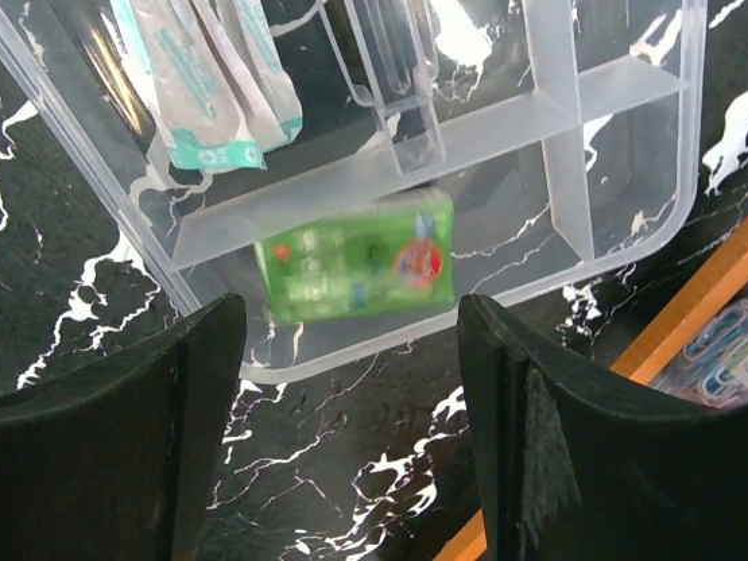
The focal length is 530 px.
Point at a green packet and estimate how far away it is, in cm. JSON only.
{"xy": [376, 258], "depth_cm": 15.5}
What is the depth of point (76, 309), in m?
0.173
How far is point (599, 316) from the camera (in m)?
0.219
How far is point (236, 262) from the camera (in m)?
0.174
